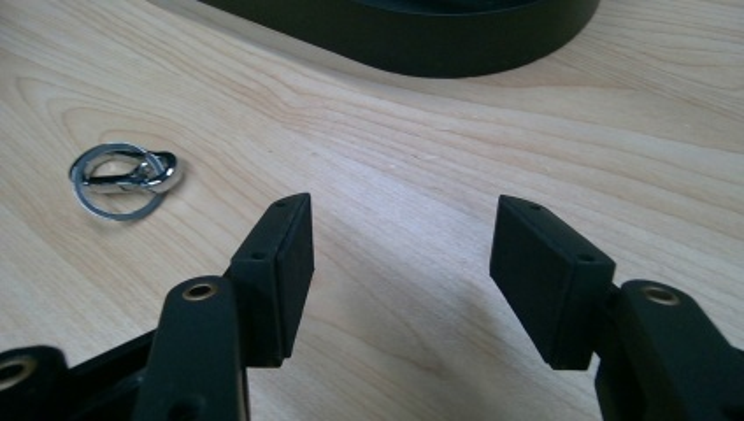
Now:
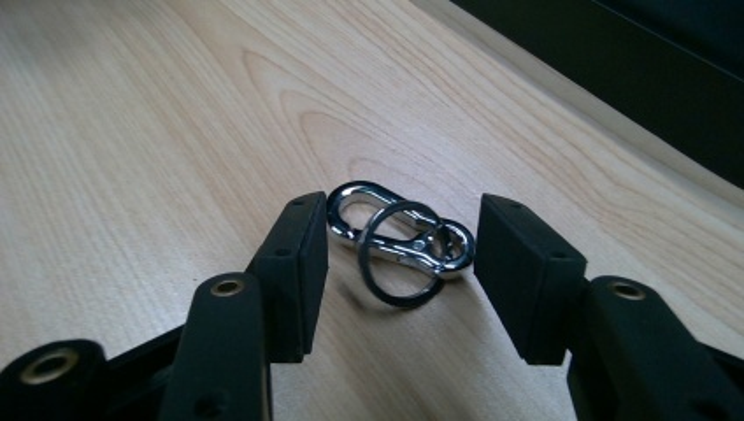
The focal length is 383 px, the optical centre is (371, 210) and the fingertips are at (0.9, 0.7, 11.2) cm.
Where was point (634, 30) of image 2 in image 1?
out of view
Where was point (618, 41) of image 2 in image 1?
out of view
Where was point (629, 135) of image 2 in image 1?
[314, 57]
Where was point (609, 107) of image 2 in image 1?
[303, 42]
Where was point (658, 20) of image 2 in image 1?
out of view
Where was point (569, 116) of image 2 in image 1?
[271, 57]
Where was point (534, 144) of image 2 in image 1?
[242, 84]
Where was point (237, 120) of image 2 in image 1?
[11, 131]
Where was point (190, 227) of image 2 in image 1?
out of view
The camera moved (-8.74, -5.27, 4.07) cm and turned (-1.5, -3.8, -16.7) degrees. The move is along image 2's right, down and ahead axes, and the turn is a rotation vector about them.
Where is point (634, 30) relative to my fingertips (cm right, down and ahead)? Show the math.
Same point in image 1: out of view, so can't triangulate
Estimated depth ≈ 12.4 cm
Right of the camera = (x − centre x) × depth ÷ focal length = (634 − 371) × 12.4 ÷ 383 = 8.5 cm
Down from the camera = (y − centre y) × depth ÷ focal length = (30 − 210) × 12.4 ÷ 383 = -5.8 cm
From the fingertips = (right, down, depth) − fingertips = (8.5, -5.8, 12.4) − (0.9, 0.7, 11.2) = (7.6, -6.5, 1.2) cm
Would closing now pinch that exact spot? no
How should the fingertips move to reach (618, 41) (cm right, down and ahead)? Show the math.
Same point in image 1: out of view, so can't triangulate
Estimated depth ≈ 13.0 cm
Right of the camera = (x − centre x) × depth ÷ focal length = (618 − 371) × 13.0 ÷ 383 = 8.4 cm
Down from the camera = (y − centre y) × depth ÷ focal length = (41 − 210) × 13.0 ÷ 383 = -5.7 cm
From the fingertips = (right, down, depth) − fingertips = (8.4, -5.7, 13.0) − (0.9, 0.7, 11.2) = (7.5, -6.4, 1.8) cm
Would closing now pinch that exact spot? no
